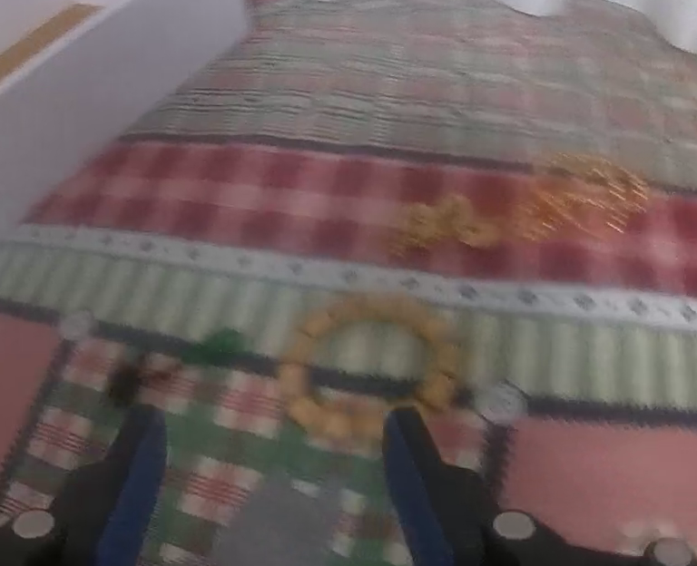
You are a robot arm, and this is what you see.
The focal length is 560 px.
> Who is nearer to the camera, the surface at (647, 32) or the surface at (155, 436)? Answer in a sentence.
Looking at the surface at (647, 32) and the surface at (155, 436), the camera sits closer to the surface at (155, 436).
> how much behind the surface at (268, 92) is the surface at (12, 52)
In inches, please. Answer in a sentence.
The camera's distance to the surface at (12, 52) is greater than its distance to the surface at (268, 92) by 4.2 in.
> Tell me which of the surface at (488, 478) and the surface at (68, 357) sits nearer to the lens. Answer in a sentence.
Checking the surface at (488, 478) against the surface at (68, 357), the one with less depth is the surface at (488, 478).
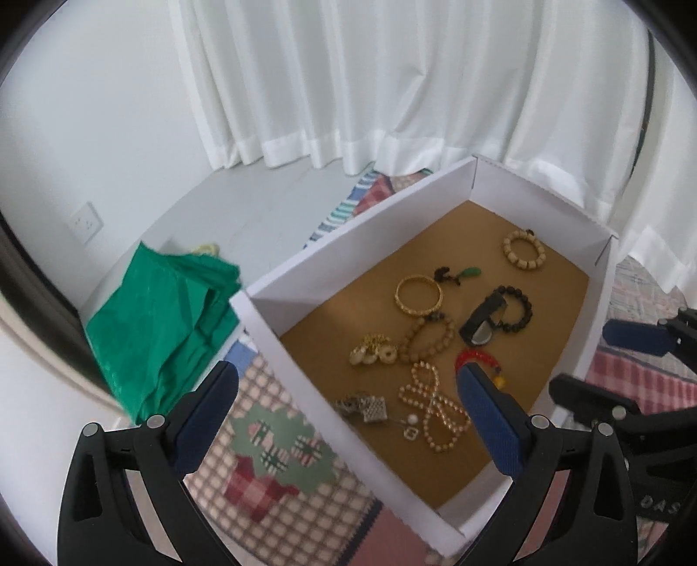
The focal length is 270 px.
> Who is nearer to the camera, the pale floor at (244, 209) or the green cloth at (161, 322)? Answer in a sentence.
Looking at the pale floor at (244, 209) and the green cloth at (161, 322), the camera sits closer to the green cloth.
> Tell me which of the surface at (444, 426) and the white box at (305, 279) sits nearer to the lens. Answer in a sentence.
Checking the surface at (444, 426) against the white box at (305, 279), the one with less depth is the surface at (444, 426).
